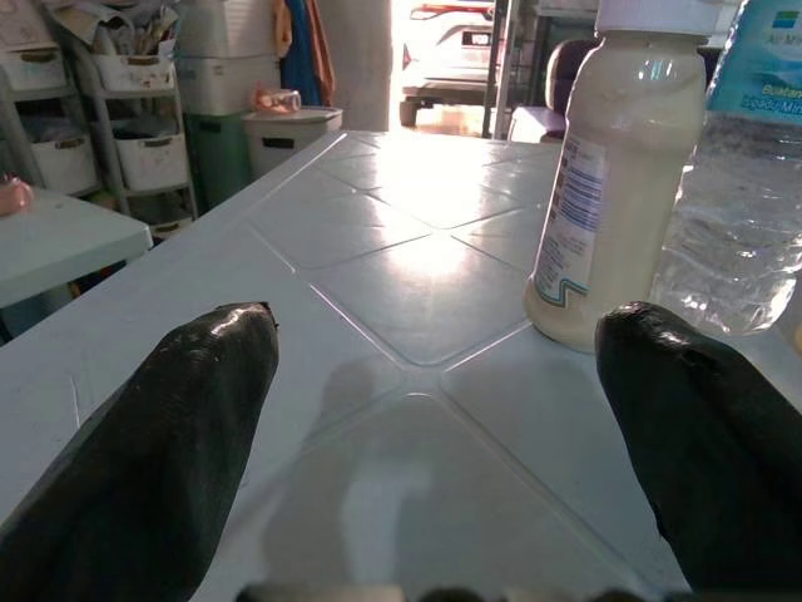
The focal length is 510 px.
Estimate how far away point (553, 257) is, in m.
0.23
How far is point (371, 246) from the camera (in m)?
0.36
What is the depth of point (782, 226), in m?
0.21
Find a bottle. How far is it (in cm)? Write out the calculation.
Location: (635, 105)
Opposite edges: (560, 156), (677, 182)
Apparent size = √((677 − 560)² + (182 − 156)²) = 120 px
True size ≈ 4.6 cm
Distance from the camera = focal length × true size / apparent size = 510 × 4.6 / 120 = 19.6 cm
